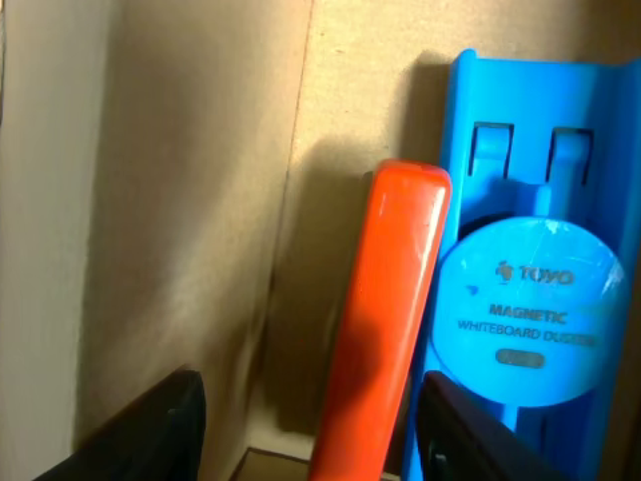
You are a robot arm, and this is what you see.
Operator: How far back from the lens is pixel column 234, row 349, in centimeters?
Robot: 12.8 centimeters
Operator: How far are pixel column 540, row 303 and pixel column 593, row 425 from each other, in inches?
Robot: 1.6 inches
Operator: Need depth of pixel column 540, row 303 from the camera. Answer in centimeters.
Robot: 11.9 centimeters
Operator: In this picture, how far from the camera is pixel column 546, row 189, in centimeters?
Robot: 12.0 centimeters
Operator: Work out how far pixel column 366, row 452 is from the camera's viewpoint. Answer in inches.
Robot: 4.5 inches
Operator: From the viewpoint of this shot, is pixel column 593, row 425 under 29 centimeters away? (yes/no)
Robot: Yes
